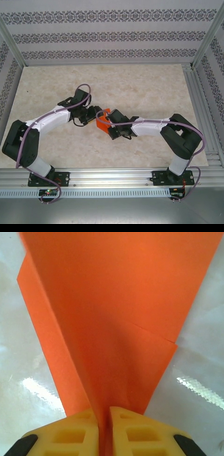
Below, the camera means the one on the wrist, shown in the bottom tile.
side-to-side offset of the bright orange folded paper plane seen at (x=110, y=316) from fingertips
Report lengths in millimetres.
=> right: 2
Distance from the jaw tips to the bright orange folded paper plane seen at (x=110, y=316) along the approach axis (millimetres)?
=> 22
Tell me whether the bright orange folded paper plane seen at (x=110, y=316) is above or below the gripper axis in the wrist view, and how far. Report lengths in millimetres.
=> up: 45
